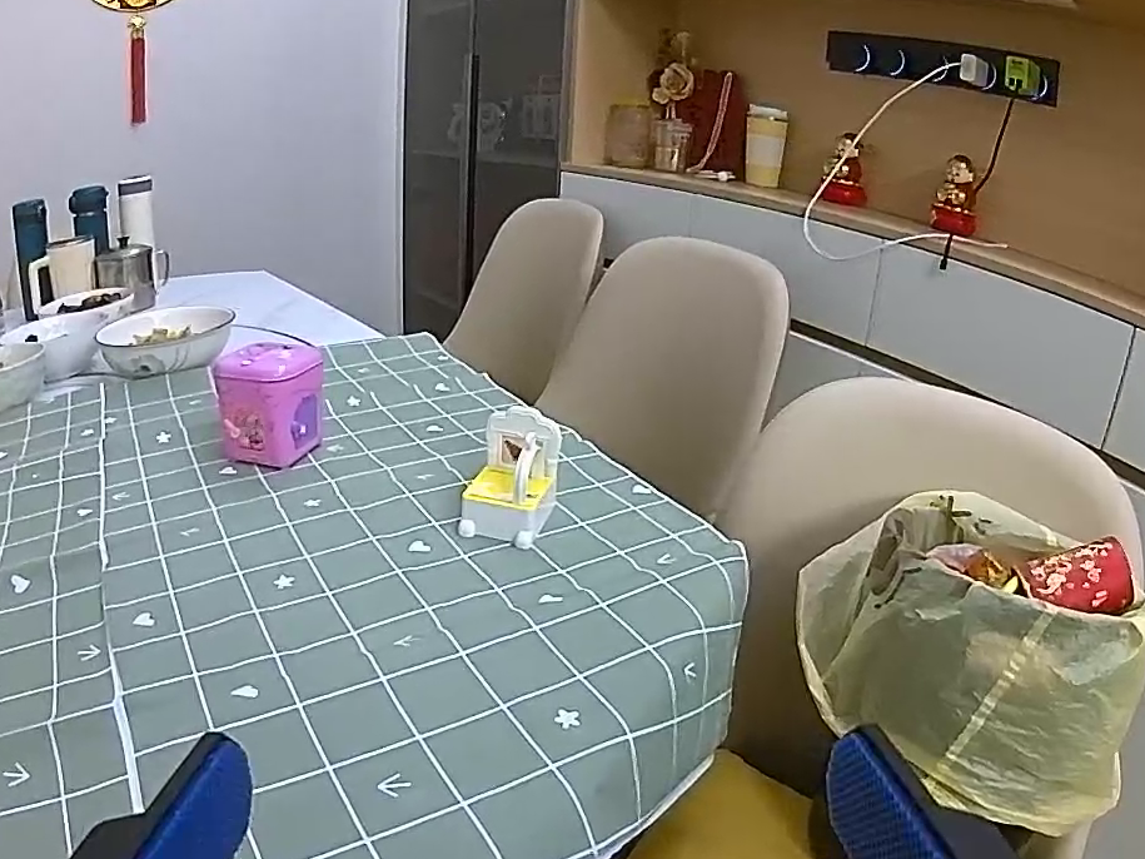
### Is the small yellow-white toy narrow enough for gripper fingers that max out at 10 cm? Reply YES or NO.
YES

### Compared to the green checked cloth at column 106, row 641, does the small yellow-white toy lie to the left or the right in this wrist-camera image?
right

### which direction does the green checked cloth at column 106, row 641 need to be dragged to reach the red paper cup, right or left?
right

